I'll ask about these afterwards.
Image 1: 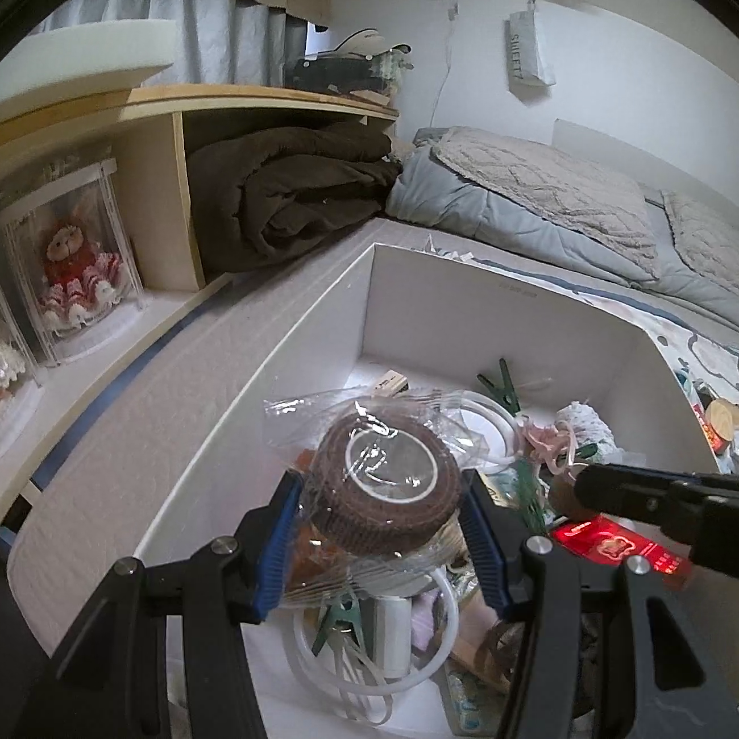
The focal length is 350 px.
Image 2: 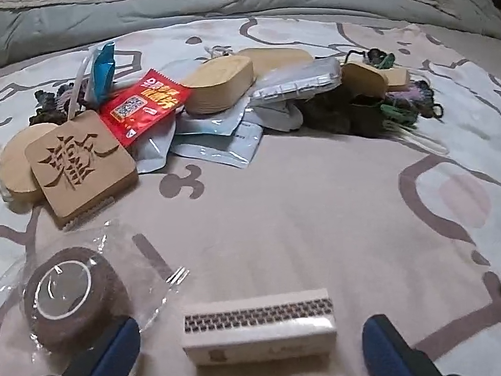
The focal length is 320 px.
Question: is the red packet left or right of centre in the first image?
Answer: right

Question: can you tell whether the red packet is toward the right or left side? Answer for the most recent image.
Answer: left

